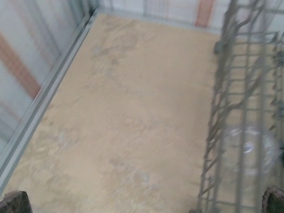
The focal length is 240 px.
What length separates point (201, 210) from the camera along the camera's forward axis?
0.35 meters

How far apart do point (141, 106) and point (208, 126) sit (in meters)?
0.13

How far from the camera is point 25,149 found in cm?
42.1

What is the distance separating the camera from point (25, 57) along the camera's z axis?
1.548 feet

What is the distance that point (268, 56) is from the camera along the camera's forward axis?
0.47 m

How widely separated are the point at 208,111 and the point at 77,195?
0.895 feet

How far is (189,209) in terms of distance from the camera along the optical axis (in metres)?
0.36

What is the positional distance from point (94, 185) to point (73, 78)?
8.87 inches

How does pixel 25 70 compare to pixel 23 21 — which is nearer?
pixel 23 21

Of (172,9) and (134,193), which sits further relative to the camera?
(172,9)

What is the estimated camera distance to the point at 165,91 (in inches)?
18.48

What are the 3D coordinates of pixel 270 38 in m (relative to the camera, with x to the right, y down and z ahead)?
(0.280, -0.146, 0.524)

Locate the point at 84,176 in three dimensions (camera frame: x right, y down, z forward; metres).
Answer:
(-0.096, 0.118, 0.392)

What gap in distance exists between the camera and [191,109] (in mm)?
448

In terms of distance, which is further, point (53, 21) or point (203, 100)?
point (53, 21)

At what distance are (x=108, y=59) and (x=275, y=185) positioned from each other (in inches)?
15.23

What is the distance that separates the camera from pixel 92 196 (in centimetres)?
37.6
